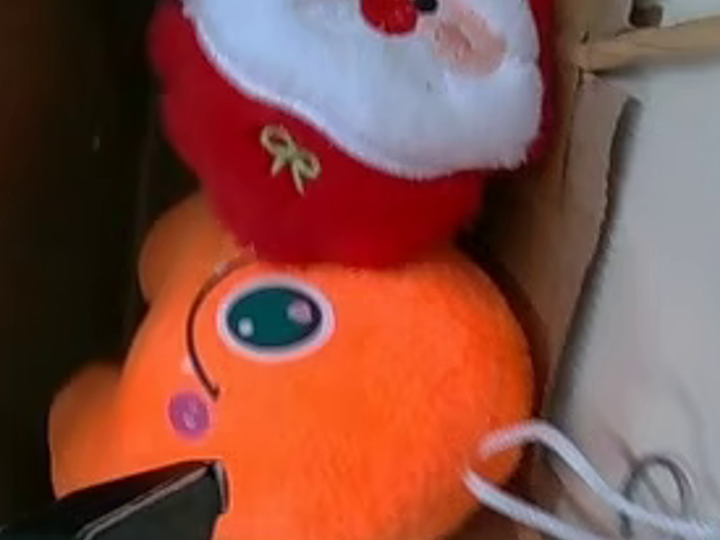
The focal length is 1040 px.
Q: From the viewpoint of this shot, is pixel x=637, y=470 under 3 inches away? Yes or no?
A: No
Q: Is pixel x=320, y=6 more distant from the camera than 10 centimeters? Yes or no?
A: Yes
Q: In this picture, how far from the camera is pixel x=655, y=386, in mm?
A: 146 millimeters
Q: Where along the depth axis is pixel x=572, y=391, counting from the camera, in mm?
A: 166 millimeters
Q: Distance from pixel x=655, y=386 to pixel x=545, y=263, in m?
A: 0.031 meters
